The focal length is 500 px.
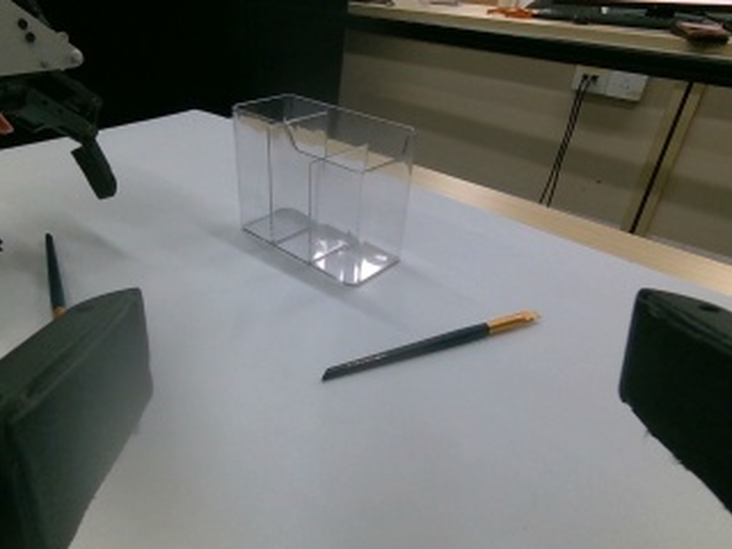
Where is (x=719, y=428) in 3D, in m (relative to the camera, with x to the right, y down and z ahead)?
(0.051, 0.022, 0.075)

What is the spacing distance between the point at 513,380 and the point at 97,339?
248 mm

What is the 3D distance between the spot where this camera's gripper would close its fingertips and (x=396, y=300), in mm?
224

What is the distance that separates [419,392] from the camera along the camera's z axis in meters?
0.265

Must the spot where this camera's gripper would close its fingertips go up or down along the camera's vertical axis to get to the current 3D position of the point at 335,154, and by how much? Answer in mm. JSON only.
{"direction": "up", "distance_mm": 98}

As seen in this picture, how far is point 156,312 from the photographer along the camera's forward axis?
0.306 m

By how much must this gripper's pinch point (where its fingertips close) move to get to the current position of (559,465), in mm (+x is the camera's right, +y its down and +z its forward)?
(86, 81, 119)

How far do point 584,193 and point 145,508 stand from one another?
1.524 meters

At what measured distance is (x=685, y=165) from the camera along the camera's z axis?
1326 mm

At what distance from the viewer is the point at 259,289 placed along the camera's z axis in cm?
33.5

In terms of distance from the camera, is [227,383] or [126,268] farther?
[126,268]

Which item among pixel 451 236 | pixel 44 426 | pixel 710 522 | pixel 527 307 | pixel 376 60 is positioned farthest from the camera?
pixel 376 60

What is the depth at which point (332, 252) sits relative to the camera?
13.44 inches

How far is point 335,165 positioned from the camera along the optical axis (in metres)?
0.307

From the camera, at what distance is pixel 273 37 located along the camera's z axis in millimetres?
1299

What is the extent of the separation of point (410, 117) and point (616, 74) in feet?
2.151

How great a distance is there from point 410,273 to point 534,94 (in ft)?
4.222

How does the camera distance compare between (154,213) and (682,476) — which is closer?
(682,476)

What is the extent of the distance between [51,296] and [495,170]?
149.6cm

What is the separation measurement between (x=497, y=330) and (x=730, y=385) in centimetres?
24.1

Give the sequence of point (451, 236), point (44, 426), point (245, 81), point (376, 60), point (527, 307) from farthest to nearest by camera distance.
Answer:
point (376, 60), point (245, 81), point (451, 236), point (527, 307), point (44, 426)

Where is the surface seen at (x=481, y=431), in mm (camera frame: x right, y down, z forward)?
(56, 76, 246)

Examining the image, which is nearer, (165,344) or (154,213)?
(165,344)

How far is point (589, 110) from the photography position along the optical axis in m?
1.387

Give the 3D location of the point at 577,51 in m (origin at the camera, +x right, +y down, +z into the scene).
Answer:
(0.429, -0.454, 1.031)

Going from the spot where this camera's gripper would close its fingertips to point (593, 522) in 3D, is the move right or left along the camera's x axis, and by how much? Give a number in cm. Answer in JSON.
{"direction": "right", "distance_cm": 9.1}

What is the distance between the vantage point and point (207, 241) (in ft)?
1.270
